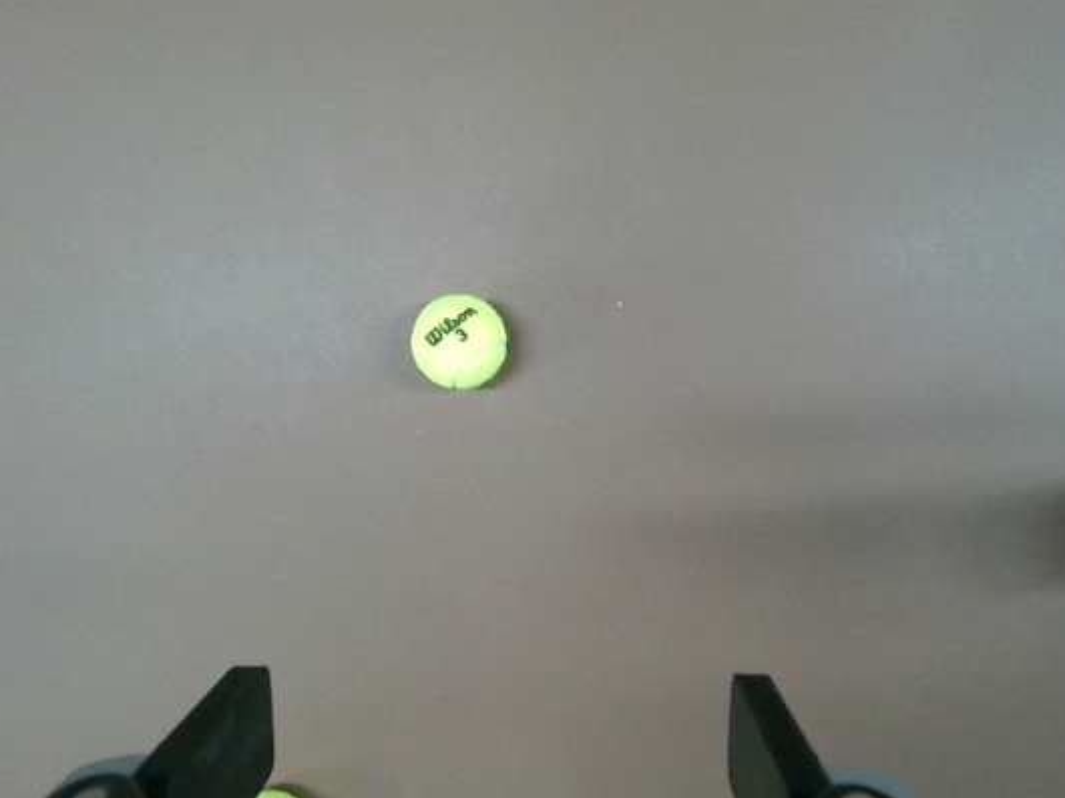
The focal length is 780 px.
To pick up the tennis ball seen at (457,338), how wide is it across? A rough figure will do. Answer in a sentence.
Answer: I'd put it at 3 inches.
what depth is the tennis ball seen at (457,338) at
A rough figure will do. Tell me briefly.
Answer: 21 inches from the camera.
